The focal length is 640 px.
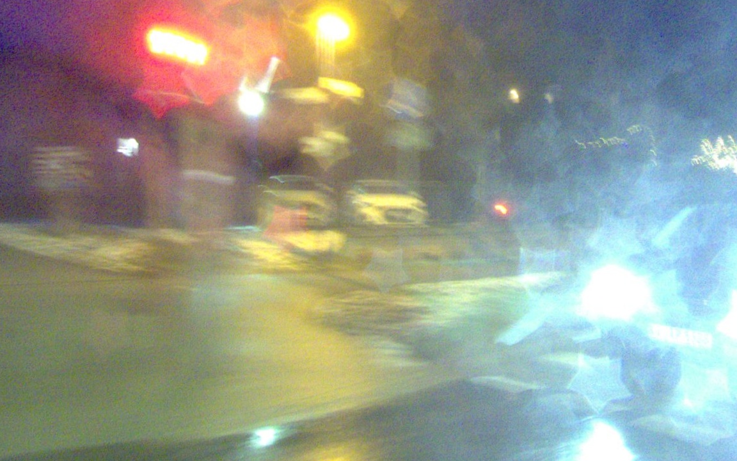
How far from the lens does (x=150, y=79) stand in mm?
54221

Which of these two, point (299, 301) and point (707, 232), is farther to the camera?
point (299, 301)

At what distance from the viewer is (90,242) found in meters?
13.2

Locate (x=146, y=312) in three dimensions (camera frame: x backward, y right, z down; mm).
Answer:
(-7654, -2730, 966)

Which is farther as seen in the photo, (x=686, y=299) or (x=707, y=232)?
(x=707, y=232)

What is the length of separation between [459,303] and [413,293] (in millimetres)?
894

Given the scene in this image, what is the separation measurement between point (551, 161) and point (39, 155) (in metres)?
30.6

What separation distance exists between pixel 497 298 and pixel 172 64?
5.46m

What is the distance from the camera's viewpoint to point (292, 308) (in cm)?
835

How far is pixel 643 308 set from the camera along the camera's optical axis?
5.50m

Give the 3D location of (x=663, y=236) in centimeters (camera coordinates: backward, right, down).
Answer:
(-669, 296, 5)

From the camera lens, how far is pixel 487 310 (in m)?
8.03

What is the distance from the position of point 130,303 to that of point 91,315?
30.1 inches

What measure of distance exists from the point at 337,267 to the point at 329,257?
121 centimetres

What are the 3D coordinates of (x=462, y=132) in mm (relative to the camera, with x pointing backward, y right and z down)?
(-43833, 6334, -6437)

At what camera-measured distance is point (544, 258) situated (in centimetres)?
1650

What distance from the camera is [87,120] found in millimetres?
16941

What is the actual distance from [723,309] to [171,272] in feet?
26.7

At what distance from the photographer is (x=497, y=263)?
50.9 ft

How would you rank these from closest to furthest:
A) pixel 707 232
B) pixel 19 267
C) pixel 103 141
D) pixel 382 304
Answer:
pixel 707 232 → pixel 382 304 → pixel 19 267 → pixel 103 141

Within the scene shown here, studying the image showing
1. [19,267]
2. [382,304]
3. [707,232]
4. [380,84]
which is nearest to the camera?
[707,232]

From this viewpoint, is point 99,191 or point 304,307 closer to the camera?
point 304,307

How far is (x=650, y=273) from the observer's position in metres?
5.57
